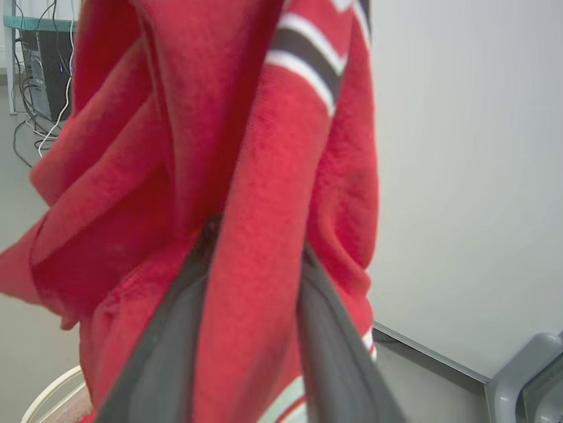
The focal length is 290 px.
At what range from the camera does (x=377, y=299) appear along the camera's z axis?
25.98 inches

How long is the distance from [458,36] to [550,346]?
1.831 feet

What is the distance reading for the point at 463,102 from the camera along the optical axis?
45.9cm

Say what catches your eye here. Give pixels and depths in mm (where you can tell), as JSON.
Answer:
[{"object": "jersey", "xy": [210, 117]}, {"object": "computer tower", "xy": [48, 71], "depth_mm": 1192}]

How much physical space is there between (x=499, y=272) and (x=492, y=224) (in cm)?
9.5

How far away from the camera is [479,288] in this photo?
559 mm

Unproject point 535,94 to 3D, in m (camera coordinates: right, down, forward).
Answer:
(0.358, -0.165, 0.419)

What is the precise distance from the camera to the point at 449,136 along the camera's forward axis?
485 mm

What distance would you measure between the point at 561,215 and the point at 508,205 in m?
0.071

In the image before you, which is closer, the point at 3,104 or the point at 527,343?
the point at 527,343

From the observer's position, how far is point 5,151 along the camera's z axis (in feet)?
3.576

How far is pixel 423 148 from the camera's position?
1.668 ft

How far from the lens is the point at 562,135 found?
42.4 cm

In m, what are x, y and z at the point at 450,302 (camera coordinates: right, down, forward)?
(0.333, 0.181, 0.595)

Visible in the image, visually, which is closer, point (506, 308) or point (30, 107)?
point (506, 308)

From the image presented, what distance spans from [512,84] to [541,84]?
3.4 cm

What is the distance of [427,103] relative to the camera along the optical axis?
479 mm

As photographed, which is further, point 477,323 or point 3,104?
point 3,104
